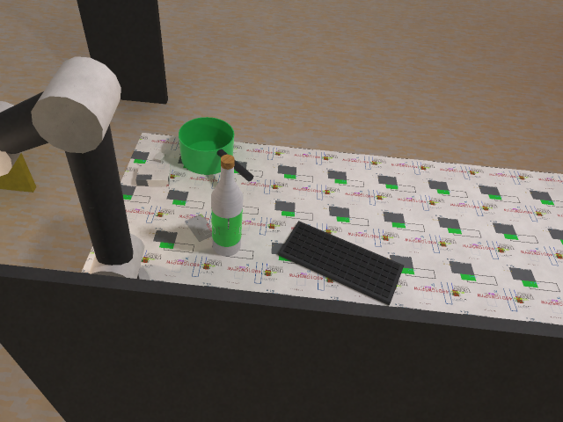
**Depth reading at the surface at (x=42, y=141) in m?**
0.69 meters

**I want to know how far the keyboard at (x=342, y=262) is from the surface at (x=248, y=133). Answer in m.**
1.90 meters

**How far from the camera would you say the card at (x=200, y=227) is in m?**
1.19 meters

